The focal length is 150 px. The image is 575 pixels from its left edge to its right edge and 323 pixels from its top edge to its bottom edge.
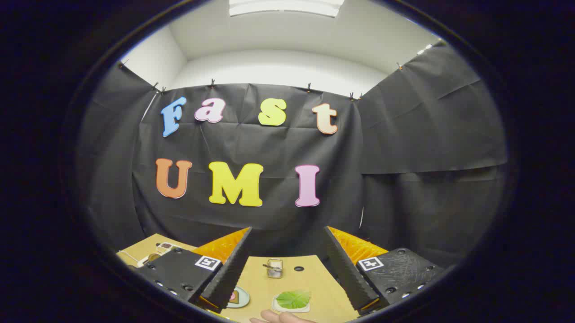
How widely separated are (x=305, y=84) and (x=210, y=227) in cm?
146.9

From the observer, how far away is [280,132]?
37.42 inches

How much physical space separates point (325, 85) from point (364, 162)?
84.6 centimetres

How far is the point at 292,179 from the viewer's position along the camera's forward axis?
906 mm

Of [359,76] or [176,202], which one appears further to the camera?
[359,76]

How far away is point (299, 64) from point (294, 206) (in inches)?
56.57

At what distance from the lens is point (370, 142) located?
891 millimetres

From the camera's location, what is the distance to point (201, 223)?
751 mm

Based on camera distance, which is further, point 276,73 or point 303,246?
point 276,73

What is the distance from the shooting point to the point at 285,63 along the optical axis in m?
1.056

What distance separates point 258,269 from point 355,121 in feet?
4.297

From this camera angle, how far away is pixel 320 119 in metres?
1.006

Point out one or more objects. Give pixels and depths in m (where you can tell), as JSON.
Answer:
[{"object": "small white tray", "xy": [280, 308]}, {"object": "small metal toaster", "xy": [274, 268], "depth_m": 0.509}, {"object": "wooden table", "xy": [314, 278]}, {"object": "round plate", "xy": [243, 298]}]

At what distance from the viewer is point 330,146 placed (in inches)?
38.11

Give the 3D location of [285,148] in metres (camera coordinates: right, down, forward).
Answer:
(-0.038, -0.117, 0.938)

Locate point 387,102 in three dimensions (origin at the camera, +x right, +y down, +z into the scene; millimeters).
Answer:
(635, -470, 720)

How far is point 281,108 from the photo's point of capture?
0.978 m

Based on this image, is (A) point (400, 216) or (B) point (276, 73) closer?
(A) point (400, 216)
